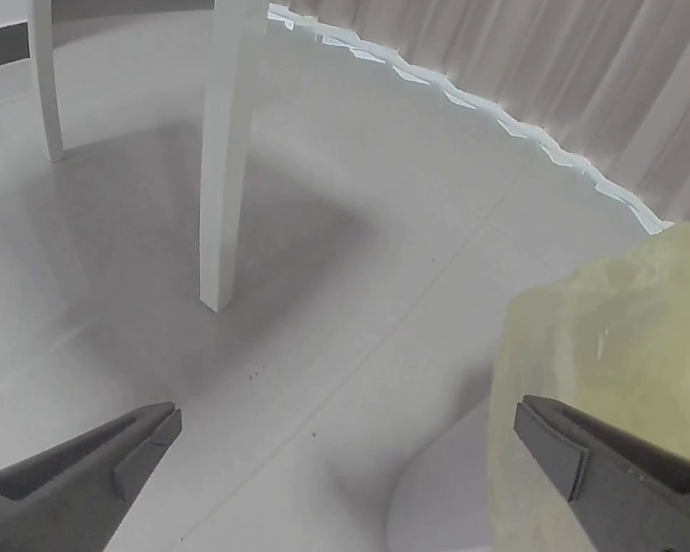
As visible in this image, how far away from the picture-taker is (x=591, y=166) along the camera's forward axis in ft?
3.433

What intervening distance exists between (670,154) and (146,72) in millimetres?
1507

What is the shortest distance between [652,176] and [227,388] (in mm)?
1325

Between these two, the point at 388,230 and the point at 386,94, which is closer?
the point at 388,230

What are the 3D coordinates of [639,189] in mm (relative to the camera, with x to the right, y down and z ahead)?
(979, -257, 998)

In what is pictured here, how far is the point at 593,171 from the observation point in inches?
40.92

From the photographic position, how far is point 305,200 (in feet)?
1.805

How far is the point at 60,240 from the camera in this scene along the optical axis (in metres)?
0.372

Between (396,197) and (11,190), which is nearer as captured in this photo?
(11,190)

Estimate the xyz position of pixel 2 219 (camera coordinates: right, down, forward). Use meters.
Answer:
(-0.438, -0.057, 0.358)

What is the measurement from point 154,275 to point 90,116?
0.410 metres

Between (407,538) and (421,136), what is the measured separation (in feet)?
2.673

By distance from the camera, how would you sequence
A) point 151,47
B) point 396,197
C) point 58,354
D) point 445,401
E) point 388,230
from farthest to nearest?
1. point 151,47
2. point 396,197
3. point 388,230
4. point 445,401
5. point 58,354

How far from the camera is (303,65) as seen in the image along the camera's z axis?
98.3 centimetres

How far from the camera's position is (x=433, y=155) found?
78.4cm

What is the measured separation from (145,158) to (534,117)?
1181 mm

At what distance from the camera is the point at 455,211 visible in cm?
65.0

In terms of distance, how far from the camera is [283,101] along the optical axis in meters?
0.768

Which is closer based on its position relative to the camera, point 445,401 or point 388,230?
point 445,401

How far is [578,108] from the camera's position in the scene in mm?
975

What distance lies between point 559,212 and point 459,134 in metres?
0.338

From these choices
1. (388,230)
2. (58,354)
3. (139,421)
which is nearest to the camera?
(139,421)

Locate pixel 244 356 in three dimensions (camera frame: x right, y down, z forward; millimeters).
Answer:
(-99, 81, 359)
